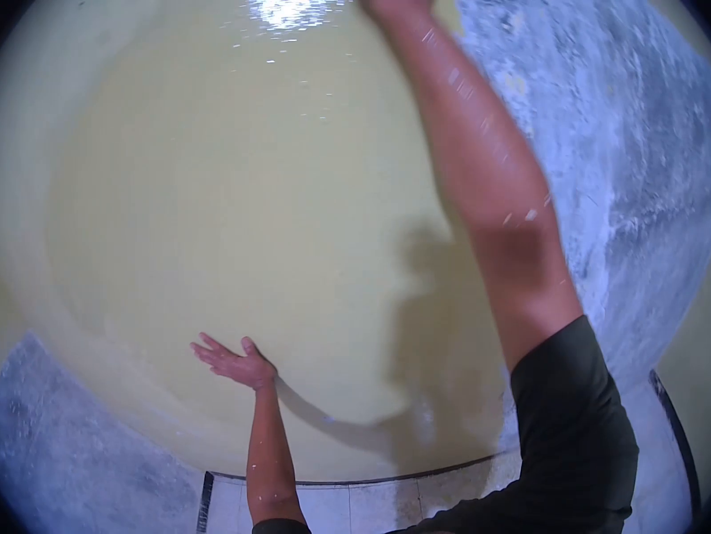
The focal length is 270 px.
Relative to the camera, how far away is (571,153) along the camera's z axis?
261 mm

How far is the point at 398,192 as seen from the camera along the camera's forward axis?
30.3cm

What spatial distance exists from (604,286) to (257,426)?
740 mm

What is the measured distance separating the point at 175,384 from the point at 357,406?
489 millimetres

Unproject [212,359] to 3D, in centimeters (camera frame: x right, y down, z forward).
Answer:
(-28.5, 18.4, 46.8)

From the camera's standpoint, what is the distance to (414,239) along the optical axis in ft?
1.132

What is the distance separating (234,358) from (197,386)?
0.228m

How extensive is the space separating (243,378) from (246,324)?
0.138 meters

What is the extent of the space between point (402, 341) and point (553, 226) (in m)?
0.341

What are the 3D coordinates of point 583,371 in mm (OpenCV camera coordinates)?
(159, 73, 129)

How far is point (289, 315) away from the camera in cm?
41.5

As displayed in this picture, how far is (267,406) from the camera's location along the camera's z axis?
0.435 metres

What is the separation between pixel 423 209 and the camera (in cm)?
31.5

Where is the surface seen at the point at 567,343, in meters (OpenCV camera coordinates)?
(0.145, 0.052, 0.139)

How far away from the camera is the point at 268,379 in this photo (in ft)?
1.518

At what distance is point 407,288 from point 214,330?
34.5 centimetres

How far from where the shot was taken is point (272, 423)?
410 mm

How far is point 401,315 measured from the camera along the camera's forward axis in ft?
1.394
